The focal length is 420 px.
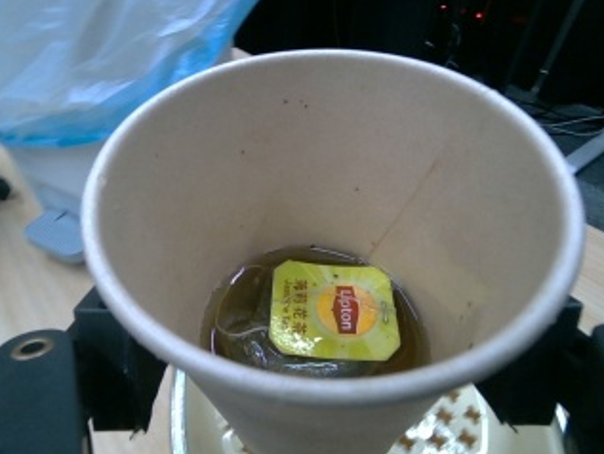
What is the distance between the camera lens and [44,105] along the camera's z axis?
0.23 meters

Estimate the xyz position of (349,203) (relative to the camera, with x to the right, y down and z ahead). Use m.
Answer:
(0.013, -0.007, 0.118)

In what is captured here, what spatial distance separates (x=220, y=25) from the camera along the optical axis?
0.804ft

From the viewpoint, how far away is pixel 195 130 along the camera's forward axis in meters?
0.08

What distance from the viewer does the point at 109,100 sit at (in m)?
0.24

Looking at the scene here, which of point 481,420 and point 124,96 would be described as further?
point 124,96

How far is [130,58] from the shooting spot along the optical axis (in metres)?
0.23

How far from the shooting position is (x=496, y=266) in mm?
79

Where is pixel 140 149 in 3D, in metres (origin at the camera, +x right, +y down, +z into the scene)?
(-0.029, -0.014, 0.072)

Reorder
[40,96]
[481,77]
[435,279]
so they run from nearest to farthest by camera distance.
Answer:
1. [435,279]
2. [40,96]
3. [481,77]

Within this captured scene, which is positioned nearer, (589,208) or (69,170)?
(69,170)

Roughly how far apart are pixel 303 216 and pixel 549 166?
0.07m

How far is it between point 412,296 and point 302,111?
0.06 metres

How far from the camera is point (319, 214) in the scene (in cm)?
12.6

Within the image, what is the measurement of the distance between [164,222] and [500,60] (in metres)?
1.93

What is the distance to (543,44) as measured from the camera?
1.82 m

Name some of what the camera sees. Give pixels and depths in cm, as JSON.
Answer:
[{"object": "paper cup", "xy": [326, 170], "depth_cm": 10.9}]

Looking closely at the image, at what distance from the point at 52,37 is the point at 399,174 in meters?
0.21
